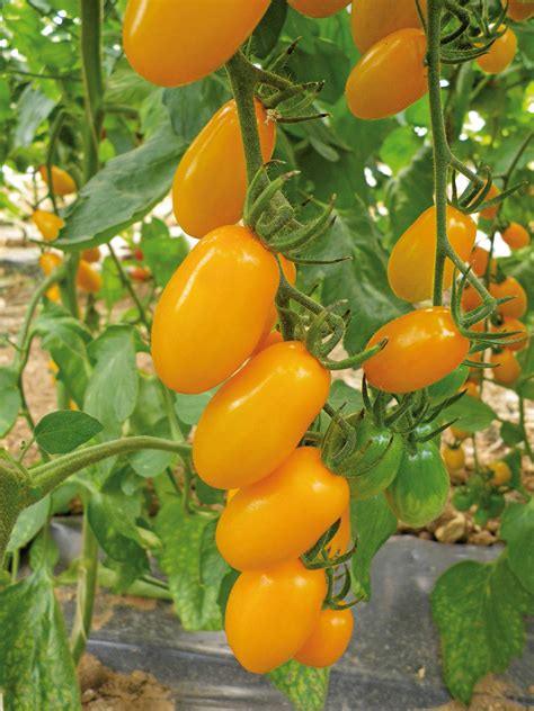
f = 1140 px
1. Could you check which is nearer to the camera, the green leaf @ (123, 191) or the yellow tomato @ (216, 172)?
yellow tomato
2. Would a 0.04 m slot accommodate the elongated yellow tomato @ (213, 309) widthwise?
yes
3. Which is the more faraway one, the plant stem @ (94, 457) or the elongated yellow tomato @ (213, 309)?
plant stem
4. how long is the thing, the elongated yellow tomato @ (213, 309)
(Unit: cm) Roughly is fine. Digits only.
4
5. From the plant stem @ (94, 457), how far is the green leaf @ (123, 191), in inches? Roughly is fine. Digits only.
5
